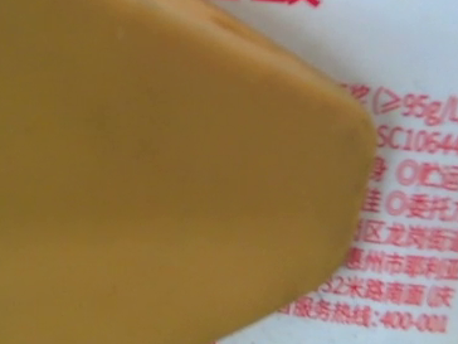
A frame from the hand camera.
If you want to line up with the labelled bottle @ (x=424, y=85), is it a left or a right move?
Right, no doubt.
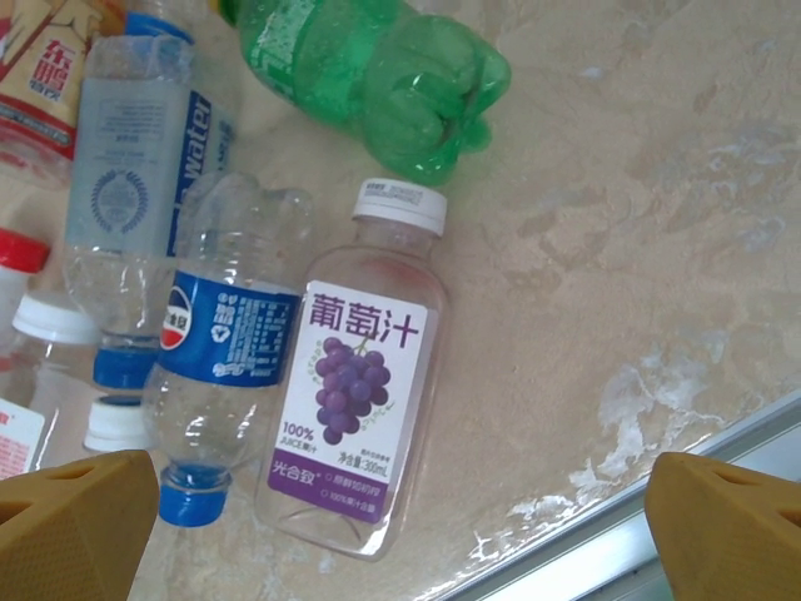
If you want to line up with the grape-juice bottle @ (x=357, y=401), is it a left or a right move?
Left, no doubt.
